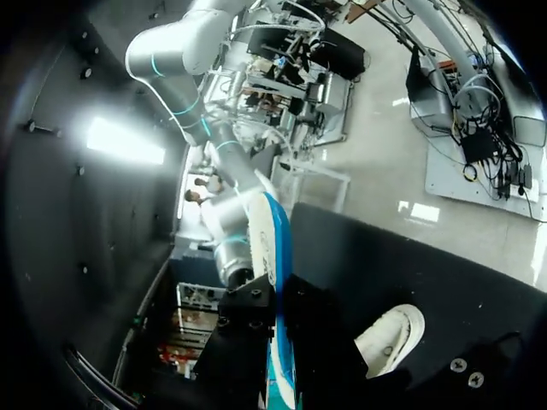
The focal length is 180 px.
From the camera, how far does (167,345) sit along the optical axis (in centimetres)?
210.3

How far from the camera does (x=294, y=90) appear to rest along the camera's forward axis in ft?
5.427

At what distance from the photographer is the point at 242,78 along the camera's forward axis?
1.317 metres

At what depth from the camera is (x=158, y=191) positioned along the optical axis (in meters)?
3.903

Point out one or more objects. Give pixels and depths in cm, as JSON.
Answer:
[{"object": "insole", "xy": [275, 273], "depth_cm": 9.7}, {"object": "shoe", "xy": [392, 341], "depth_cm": 19.5}]

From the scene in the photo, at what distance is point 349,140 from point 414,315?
1.677m

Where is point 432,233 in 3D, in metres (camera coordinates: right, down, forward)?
(0.833, 0.127, 0.702)

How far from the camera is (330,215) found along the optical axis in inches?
18.89

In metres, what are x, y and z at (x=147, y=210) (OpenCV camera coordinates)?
(-3.071, 0.010, 3.435)

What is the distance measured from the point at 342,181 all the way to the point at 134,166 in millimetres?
3524

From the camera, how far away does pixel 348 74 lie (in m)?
1.452

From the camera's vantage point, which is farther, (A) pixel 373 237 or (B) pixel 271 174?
(B) pixel 271 174

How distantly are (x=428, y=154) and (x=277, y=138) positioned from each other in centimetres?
299.8

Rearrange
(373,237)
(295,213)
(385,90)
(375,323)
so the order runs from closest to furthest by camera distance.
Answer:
(375,323) < (373,237) < (295,213) < (385,90)

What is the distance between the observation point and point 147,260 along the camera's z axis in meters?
3.362

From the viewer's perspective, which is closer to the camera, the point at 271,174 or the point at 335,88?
the point at 271,174

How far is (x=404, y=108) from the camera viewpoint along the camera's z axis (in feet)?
2.979

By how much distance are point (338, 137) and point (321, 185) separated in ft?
1.792
